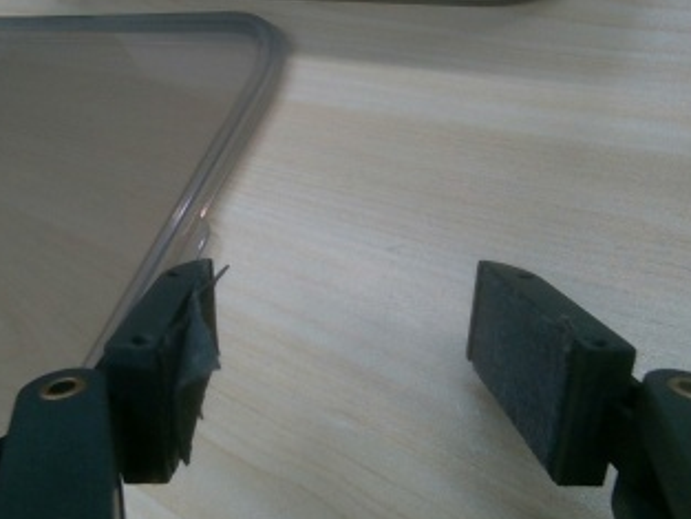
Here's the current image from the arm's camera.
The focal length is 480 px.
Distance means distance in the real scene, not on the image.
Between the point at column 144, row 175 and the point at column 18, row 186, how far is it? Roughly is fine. 75 mm
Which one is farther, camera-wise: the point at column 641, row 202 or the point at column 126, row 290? the point at column 126, row 290
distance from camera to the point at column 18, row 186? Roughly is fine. 212 mm
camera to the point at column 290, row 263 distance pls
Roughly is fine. 151 mm
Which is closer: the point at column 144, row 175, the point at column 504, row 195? the point at column 504, row 195
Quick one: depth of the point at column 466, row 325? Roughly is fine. 129 mm
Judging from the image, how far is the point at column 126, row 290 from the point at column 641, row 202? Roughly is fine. 160 mm
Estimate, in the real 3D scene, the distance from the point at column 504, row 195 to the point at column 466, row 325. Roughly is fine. 40 mm
